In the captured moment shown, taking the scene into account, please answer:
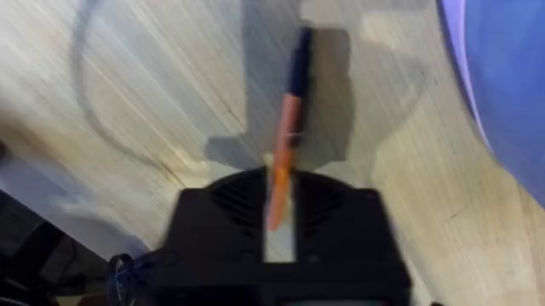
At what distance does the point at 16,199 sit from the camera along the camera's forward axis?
0.749 feet

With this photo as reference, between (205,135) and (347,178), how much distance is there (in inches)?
3.86

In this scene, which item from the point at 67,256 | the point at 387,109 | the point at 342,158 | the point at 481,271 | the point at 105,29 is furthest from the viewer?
the point at 67,256

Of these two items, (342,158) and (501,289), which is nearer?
(342,158)

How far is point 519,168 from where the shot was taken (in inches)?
5.50

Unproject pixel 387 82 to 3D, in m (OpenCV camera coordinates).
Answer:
(0.061, -0.036, 0.170)

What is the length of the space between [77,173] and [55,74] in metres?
0.07

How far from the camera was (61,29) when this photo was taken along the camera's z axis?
15.4 centimetres

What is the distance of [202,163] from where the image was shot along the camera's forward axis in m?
0.20

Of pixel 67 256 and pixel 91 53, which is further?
pixel 67 256

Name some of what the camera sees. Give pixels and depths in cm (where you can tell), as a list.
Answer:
- orange pen [283, 136]
- bag [502, 76]: 11.9 cm

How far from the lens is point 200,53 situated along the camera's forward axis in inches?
6.32

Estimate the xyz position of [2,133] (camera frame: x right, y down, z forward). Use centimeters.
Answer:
(-16.7, -1.0, 19.0)

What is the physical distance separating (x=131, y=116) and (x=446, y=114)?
0.18m

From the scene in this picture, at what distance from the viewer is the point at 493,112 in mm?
136

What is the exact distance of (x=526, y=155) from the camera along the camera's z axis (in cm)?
12.6

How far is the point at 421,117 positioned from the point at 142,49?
15.9 cm

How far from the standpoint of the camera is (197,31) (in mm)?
154
